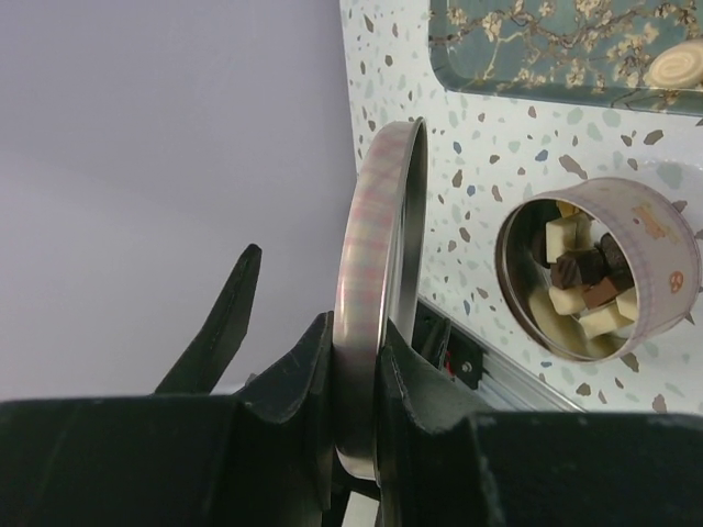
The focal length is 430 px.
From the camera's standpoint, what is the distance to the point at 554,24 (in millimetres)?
335

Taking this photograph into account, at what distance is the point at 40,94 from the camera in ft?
1.845

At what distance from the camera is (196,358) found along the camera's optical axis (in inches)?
7.33

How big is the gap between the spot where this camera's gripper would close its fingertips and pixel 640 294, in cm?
21.6

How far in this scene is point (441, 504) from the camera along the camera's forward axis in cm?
4.8

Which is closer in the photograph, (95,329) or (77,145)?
(77,145)

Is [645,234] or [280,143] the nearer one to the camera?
[645,234]

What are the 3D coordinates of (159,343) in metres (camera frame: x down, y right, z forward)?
(0.127, -0.350, 0.750)

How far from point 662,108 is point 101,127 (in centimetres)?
65.8

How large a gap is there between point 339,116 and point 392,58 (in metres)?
0.217

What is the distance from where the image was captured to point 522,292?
39.9 cm

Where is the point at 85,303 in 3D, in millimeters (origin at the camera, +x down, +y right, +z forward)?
(52, -432, 672)

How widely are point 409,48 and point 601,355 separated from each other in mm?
401

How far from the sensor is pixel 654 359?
1.129ft

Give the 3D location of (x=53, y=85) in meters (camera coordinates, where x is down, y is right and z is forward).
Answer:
(-0.245, -0.406, 0.565)

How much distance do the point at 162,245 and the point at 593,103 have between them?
0.628 meters

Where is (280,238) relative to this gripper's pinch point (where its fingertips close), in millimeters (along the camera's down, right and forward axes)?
(-75, -143, 636)

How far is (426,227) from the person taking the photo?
23.38 inches

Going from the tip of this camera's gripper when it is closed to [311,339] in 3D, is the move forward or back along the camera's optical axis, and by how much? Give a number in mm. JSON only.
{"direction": "back", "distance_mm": 36}

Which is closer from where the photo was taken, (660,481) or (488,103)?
(660,481)

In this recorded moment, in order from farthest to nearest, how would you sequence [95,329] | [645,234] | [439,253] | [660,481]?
1. [95,329]
2. [439,253]
3. [645,234]
4. [660,481]

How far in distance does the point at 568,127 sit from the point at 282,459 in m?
0.382

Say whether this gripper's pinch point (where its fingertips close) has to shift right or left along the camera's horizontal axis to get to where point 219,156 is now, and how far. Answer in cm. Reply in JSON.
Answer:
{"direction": "left", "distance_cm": 22.4}

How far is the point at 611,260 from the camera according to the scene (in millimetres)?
327

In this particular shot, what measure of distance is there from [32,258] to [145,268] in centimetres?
15.0

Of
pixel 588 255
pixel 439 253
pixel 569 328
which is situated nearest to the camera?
pixel 588 255

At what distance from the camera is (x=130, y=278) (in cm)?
69.0
